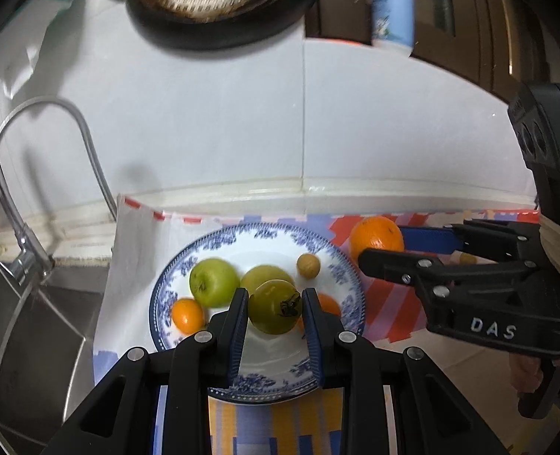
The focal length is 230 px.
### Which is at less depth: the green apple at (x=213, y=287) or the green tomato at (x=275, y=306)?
The green tomato.

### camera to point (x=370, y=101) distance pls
Point (x=370, y=101) sits about 24.3 cm away.

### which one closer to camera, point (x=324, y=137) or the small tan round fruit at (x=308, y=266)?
I'd say the small tan round fruit at (x=308, y=266).

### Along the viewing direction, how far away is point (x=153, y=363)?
It's about 6.4 cm away.

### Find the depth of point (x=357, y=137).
Close to 27.4 cm.

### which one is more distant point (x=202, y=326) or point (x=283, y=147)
Point (x=283, y=147) is the farther one.

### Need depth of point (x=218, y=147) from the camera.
Around 27.3 cm.

